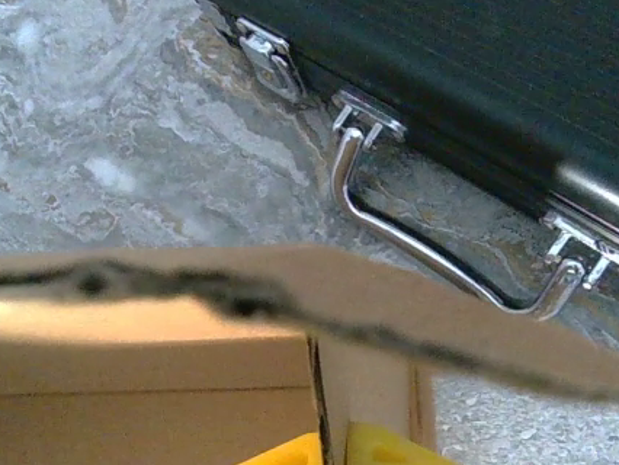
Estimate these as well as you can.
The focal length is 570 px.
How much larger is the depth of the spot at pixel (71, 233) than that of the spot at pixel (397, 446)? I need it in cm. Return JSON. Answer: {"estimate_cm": 19.7}
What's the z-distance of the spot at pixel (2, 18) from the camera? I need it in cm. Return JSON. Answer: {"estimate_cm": 33.7}
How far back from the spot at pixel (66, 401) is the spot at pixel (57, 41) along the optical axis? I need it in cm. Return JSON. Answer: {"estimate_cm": 8.4}
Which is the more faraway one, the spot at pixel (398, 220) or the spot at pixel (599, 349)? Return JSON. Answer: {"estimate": "spot at pixel (398, 220)"}
